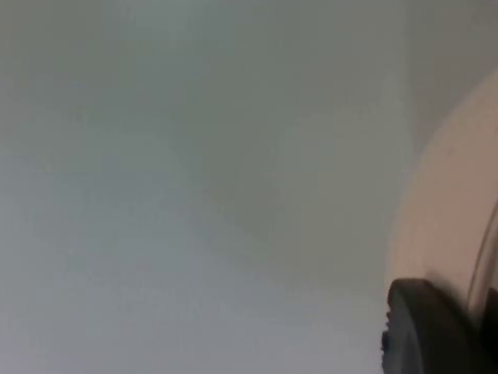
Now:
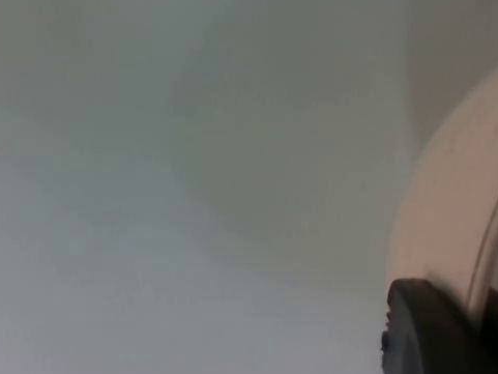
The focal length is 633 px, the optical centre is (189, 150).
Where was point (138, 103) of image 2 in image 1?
[140, 102]
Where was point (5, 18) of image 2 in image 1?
[5, 21]
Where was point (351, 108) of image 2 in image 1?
[354, 102]
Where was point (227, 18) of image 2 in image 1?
[226, 15]
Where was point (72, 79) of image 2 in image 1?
[74, 80]
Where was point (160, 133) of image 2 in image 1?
[163, 132]
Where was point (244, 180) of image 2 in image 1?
[248, 177]
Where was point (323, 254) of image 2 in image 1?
[329, 249]
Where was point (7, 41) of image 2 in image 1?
[8, 45]
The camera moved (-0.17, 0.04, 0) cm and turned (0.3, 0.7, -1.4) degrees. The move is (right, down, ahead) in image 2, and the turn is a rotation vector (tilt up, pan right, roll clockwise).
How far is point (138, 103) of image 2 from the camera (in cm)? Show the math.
In image 1: (140, 102)
Lens distortion: small
Without the rotation = (140, 102) rotated by (-0.3, -0.7, 1.4) degrees = (133, 104)
Parallax in x = 133 − 138 = -5 px, too small to triangulate
Depth by eye ≈ 22.3 cm
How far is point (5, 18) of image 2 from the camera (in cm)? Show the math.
In image 1: (5, 21)
Lens distortion: small
Without the rotation = (5, 21) rotated by (-0.3, -0.7, 1.4) degrees = (0, 19)
Parallax in x = 0 − 5 = -5 px, too small to triangulate
Depth by eye ≈ 21.6 cm
